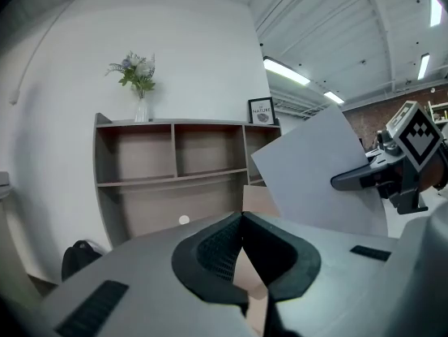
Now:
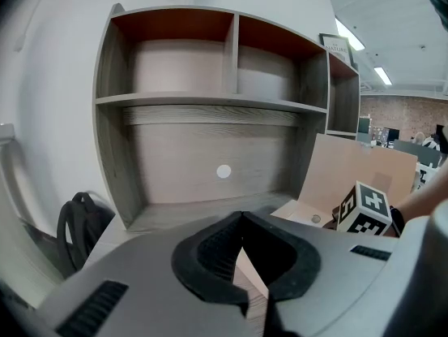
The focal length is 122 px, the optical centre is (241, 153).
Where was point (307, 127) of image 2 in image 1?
[238, 180]
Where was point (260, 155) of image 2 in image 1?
[208, 204]
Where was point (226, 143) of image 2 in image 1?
[182, 200]
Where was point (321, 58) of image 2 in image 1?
[241, 130]
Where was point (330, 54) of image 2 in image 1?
[247, 126]
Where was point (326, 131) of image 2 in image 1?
[249, 183]
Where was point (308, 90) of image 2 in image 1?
[236, 153]
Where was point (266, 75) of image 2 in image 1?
[204, 149]
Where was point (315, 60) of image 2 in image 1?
[238, 131]
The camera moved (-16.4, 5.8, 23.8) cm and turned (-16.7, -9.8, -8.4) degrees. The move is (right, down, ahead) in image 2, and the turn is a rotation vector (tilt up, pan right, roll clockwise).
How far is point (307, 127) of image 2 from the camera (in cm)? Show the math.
In image 1: (238, 180)
Lens distortion: too large to triangulate
Estimated depth ≈ 45.0 cm
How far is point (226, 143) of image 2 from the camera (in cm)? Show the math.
In image 1: (182, 200)
Lens distortion: too large to triangulate
Estimated depth ≈ 41.5 cm
